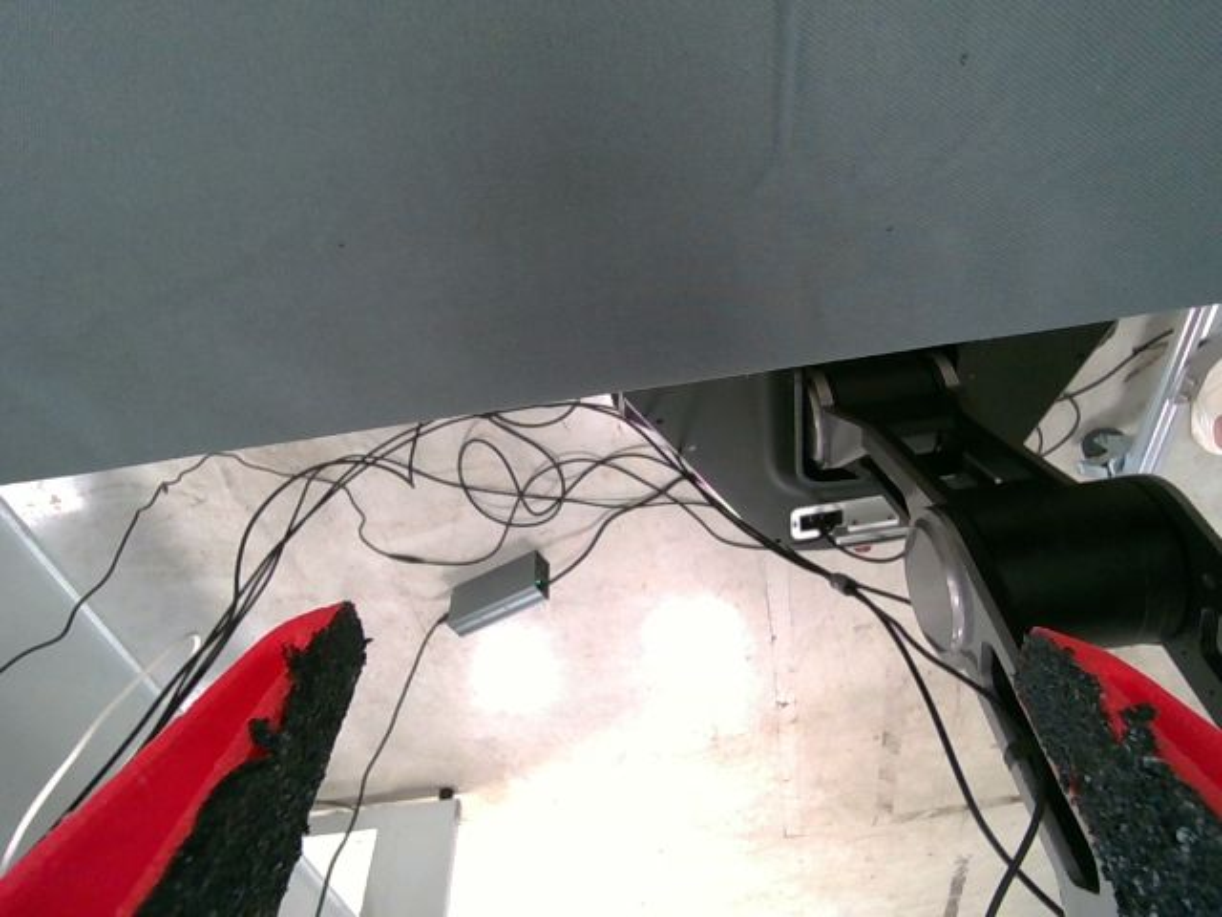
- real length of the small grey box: 0.7 ft
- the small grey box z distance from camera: 4.5 ft
